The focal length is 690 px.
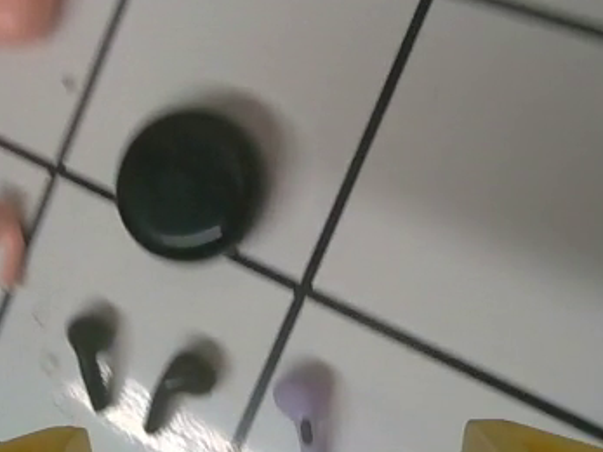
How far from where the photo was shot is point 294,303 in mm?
213

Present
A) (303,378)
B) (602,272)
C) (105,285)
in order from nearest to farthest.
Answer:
(602,272) < (303,378) < (105,285)

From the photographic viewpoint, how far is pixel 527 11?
0.645 feet

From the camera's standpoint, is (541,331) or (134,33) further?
(134,33)

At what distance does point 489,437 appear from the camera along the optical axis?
0.084 meters

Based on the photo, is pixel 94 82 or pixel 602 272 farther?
pixel 94 82

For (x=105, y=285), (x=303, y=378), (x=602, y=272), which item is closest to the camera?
(x=602, y=272)

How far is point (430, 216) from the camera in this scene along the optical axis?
0.202m

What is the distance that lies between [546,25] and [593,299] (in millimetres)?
77

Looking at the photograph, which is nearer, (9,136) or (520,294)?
(520,294)

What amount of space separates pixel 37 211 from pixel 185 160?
6.8cm

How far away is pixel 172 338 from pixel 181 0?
0.370 ft

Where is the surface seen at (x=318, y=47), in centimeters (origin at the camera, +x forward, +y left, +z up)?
(21.4, -0.5, 5.6)

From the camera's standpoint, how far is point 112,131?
23.3cm

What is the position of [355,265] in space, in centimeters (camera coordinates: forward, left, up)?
(20.8, -1.6, -1.2)

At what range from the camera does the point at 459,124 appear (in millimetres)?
201

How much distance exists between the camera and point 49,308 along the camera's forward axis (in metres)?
0.238

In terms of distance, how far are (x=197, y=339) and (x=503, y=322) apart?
9.4cm

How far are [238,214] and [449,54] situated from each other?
78 millimetres

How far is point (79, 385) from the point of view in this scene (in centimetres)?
23.4

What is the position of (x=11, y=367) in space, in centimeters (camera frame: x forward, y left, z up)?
(24.2, 10.5, -5.1)

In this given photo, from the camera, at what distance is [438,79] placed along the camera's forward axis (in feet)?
0.666

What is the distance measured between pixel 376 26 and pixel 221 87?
0.174 feet
